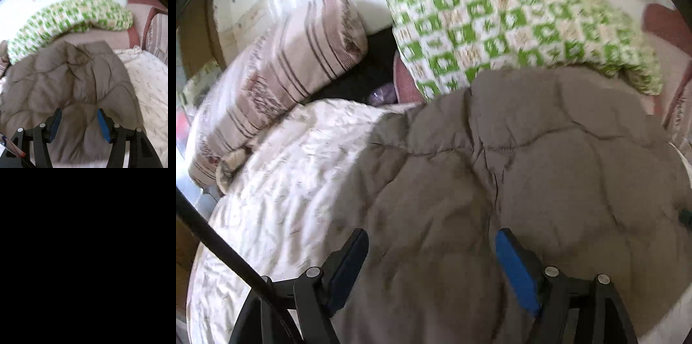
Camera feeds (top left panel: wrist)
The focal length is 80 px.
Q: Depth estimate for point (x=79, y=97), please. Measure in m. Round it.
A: Its depth is about 0.14m.
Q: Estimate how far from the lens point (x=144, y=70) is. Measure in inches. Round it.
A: That's 10in.
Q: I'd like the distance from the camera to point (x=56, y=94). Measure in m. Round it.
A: Around 0.14m.
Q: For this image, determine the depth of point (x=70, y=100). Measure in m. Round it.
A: 0.14m, roughly.
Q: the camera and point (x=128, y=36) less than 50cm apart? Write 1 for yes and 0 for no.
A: 1
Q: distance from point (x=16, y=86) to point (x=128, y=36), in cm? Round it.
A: roughly 52cm
